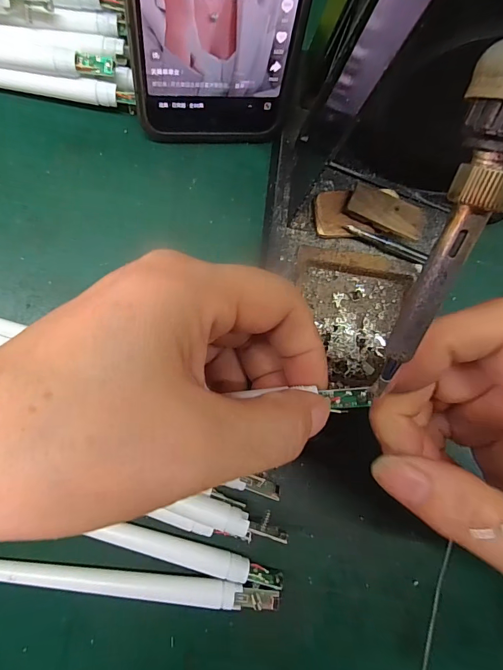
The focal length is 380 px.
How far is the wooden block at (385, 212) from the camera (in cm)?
19.5
